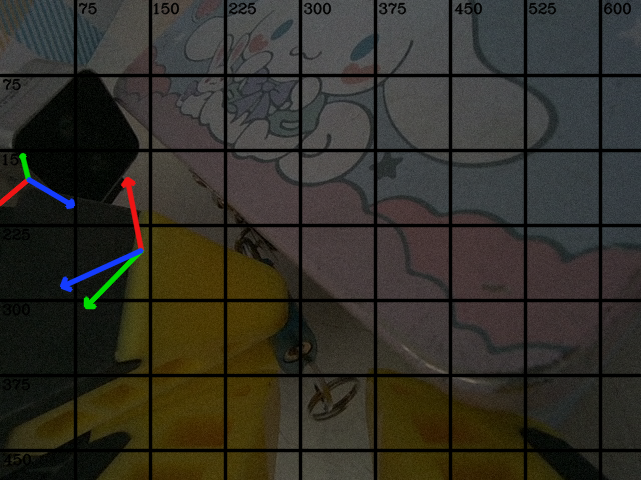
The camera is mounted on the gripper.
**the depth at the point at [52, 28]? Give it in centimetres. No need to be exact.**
57 cm

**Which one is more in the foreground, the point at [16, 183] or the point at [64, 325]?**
The point at [64, 325]

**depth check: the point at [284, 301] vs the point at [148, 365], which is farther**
The point at [284, 301]

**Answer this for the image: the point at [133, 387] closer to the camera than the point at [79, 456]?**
Nope

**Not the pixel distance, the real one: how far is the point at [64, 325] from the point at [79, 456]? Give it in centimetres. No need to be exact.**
3 cm

